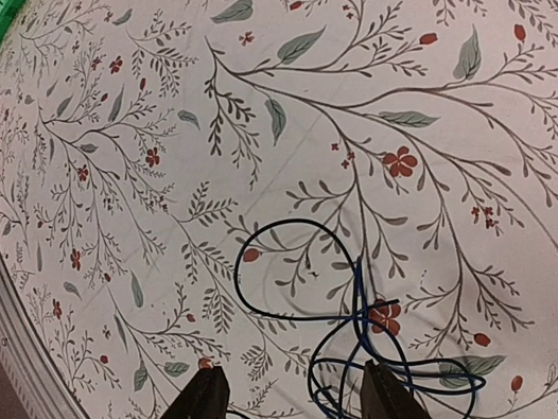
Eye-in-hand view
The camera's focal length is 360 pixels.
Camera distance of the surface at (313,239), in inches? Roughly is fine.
7 inches

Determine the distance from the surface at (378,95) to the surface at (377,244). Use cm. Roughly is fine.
7 centimetres

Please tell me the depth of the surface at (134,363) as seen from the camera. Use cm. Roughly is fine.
24 centimetres

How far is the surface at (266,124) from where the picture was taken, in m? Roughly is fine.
0.20 metres

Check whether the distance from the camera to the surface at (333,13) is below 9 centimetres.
nope

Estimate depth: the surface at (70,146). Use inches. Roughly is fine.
11 inches

